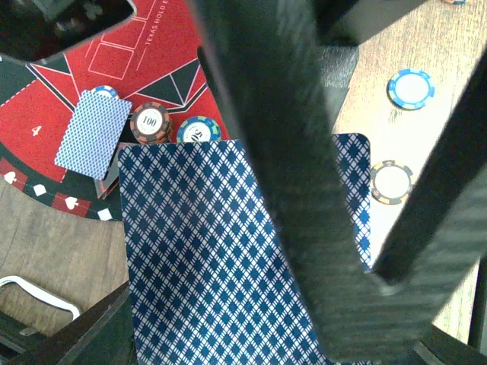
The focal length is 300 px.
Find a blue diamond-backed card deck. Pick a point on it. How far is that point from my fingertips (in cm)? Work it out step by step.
Where the fingertips would meet: at (248, 293), depth ≈ 9.5 cm
Blue diamond-backed card deck: at (92, 136), depth ≈ 30.3 cm
Forward = object depth - fingertip depth = 30.3 - 9.5 = 20.8 cm
Right of the fingertips ≈ -15.8 cm
Down from the fingertips ≈ -8.5 cm
Total distance = √(forward² + right² + down²) = √(20.8² + (-15.8)² + (-8.5)²) = 27.5 cm
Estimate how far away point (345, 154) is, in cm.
7.0
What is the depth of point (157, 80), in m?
0.315
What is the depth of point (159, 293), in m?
0.075
